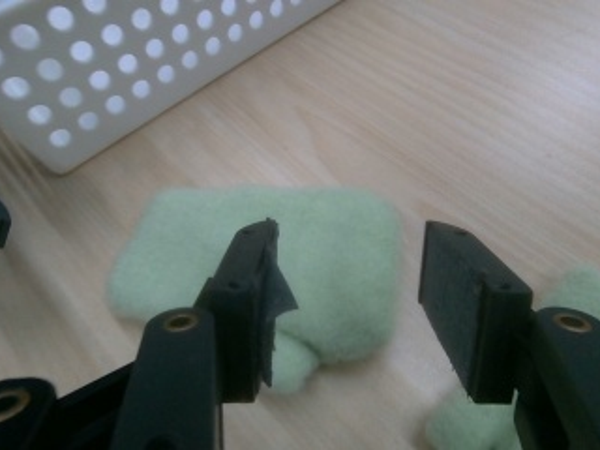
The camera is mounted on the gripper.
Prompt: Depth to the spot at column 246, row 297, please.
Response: approximately 2.8 inches

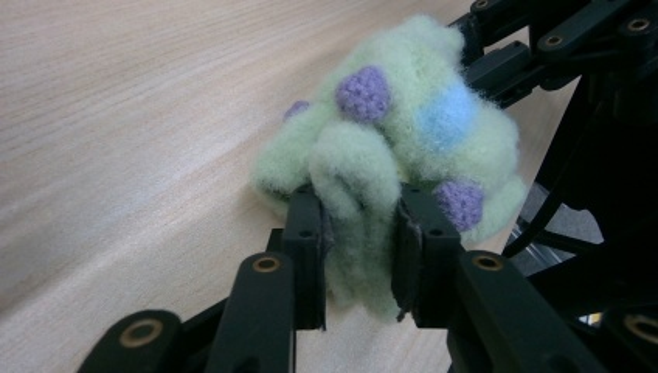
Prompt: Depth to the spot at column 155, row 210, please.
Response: approximately 3.9 inches

